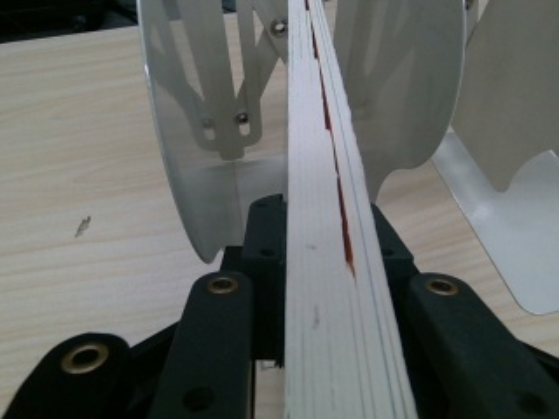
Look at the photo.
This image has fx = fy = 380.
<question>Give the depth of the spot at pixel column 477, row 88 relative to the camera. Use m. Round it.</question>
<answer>0.22 m from the camera.</answer>
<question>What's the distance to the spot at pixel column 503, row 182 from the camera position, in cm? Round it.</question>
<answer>22 cm, roughly.</answer>
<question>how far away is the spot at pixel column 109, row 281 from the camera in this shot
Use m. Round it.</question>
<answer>0.22 m or so.</answer>
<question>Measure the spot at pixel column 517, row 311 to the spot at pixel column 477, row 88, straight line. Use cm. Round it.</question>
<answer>It's about 13 cm.</answer>
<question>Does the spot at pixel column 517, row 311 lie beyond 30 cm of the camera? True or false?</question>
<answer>false</answer>
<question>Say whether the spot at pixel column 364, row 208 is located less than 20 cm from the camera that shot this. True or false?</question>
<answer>true</answer>
